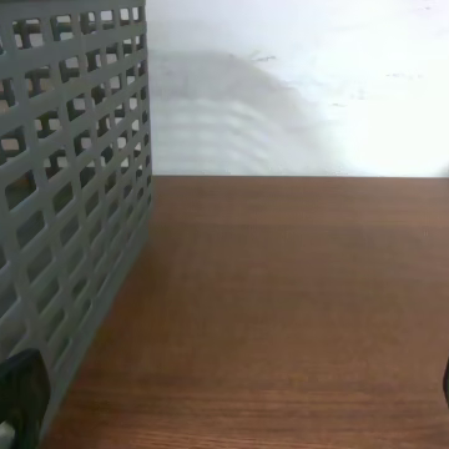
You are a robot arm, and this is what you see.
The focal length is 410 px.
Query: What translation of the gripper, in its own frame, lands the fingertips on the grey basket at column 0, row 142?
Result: Left 115mm, up 24mm, forward 114mm
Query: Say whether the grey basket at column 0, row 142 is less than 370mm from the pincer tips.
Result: Yep
